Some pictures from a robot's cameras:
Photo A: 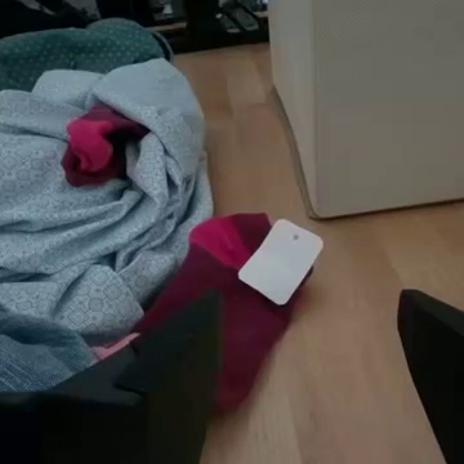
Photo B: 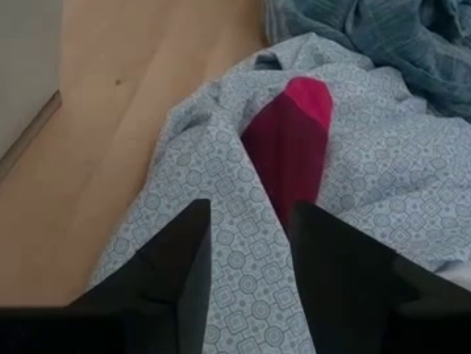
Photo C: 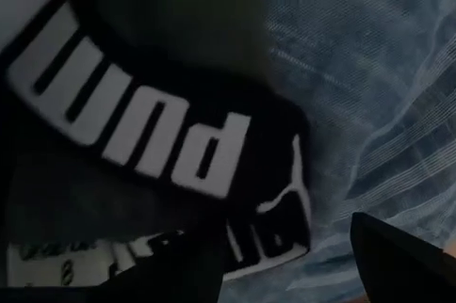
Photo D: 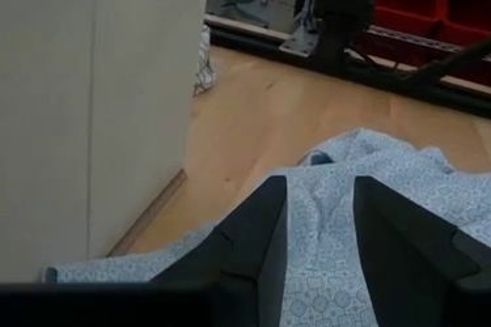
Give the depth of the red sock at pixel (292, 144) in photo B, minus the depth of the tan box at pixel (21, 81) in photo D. 4.8 cm
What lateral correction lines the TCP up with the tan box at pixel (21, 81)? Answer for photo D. Left 11.3 cm
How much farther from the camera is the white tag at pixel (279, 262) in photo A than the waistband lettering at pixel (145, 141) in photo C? 17.0 cm
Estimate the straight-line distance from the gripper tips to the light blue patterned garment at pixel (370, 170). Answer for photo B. Approx. 14.2 cm
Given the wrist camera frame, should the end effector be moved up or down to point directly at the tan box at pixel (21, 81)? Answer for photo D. Up
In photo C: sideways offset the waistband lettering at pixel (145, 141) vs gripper Left 4.5 cm
